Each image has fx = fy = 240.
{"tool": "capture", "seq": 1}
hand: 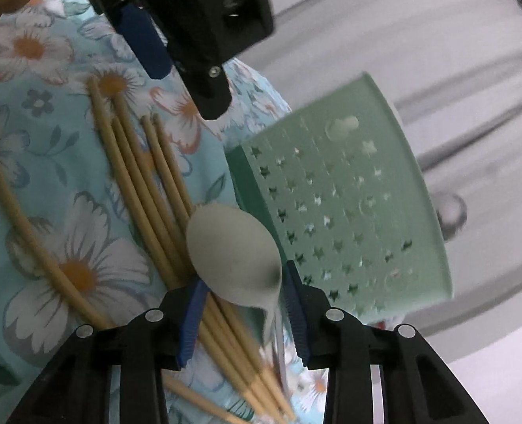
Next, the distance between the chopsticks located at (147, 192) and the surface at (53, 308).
0.089 m.
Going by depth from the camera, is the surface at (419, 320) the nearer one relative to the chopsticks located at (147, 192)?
Nope.
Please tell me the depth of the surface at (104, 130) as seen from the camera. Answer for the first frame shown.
0.124 m.
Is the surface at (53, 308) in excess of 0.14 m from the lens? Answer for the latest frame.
Nope.
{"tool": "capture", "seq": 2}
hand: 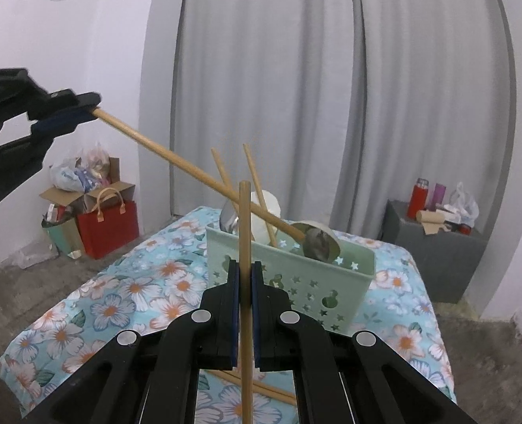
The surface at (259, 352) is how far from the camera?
0.068 m.
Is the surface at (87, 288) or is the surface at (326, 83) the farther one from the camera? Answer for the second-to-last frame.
The surface at (326, 83).
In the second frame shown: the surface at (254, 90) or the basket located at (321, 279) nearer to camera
The basket located at (321, 279).
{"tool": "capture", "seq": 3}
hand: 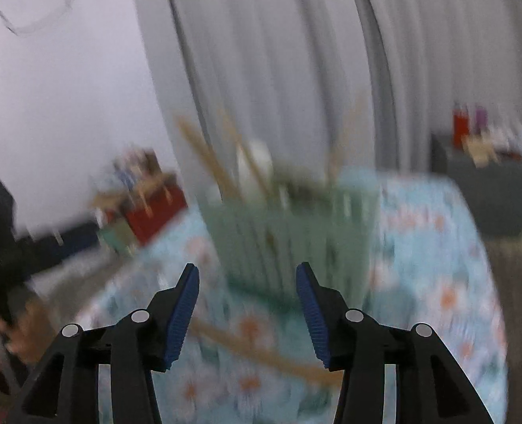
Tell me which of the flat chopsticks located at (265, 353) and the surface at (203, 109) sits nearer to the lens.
The flat chopsticks located at (265, 353).
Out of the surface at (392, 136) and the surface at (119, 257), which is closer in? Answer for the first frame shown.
The surface at (119, 257).
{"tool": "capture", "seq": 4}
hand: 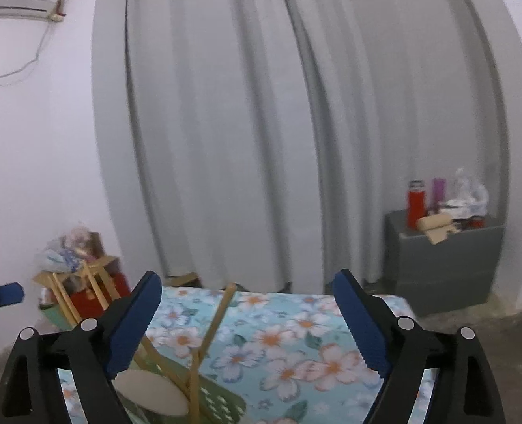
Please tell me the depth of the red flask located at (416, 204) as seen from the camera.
0.844 m.
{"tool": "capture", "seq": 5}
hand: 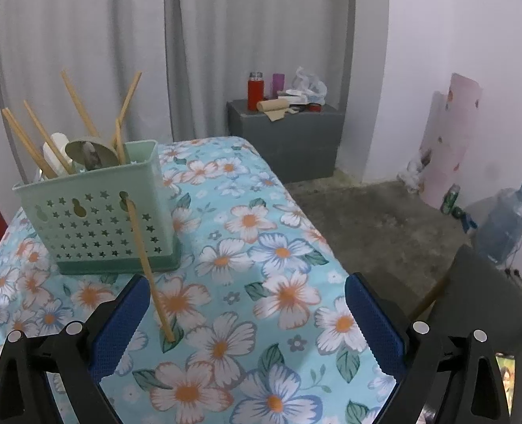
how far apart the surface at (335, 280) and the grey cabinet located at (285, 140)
0.990 m.
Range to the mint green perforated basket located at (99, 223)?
0.219 m.
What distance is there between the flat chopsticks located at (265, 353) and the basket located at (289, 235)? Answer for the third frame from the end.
0.127 m.
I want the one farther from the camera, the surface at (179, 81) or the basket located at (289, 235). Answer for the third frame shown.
The surface at (179, 81).
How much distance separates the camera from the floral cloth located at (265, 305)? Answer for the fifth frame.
0.239 m.
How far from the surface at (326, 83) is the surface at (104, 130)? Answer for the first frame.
1.179 m.
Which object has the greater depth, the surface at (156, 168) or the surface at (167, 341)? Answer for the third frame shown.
The surface at (156, 168).
